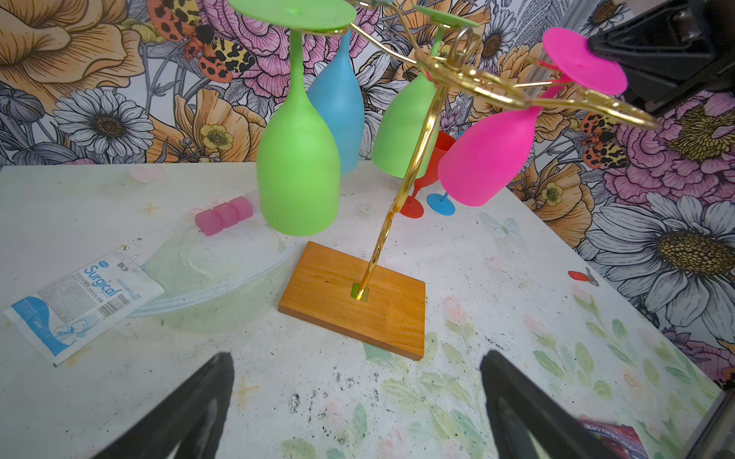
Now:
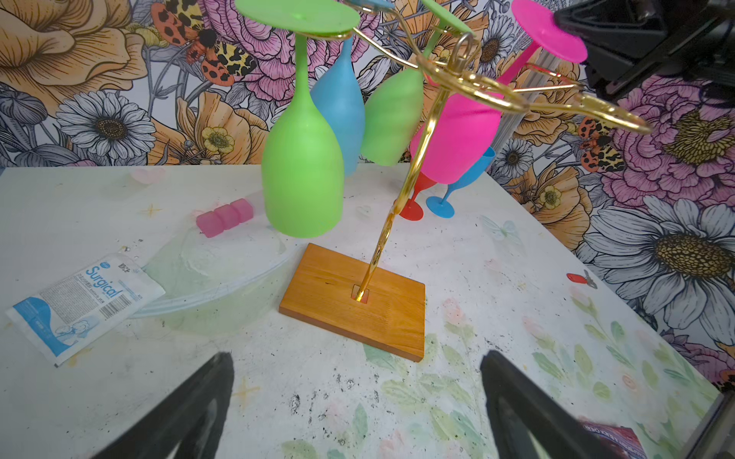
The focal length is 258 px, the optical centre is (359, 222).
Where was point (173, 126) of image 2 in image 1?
[172, 124]
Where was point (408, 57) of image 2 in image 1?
[408, 53]
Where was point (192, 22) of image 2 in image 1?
[189, 18]
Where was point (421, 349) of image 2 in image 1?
[421, 347]
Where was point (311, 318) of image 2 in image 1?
[310, 317]
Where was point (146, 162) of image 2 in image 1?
[144, 160]
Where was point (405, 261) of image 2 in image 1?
[406, 259]
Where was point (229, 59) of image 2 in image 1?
[227, 55]
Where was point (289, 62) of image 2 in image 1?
[288, 58]
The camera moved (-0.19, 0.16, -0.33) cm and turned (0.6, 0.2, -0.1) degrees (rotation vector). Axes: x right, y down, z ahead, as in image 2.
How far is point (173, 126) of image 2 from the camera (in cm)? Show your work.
In image 1: (172, 124)
Lens distortion: small
Without the rotation = (172, 124) rotated by (-0.6, -0.2, 0.1) degrees = (172, 127)
Shift in x = 172 - 173 = -1 px, too small to triangulate
Estimated depth ≈ 50.2 cm
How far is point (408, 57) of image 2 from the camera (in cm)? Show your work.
In image 1: (408, 53)
Lens distortion: small, but non-square pixels can throw off triangulation
Estimated depth ≈ 59.1 cm
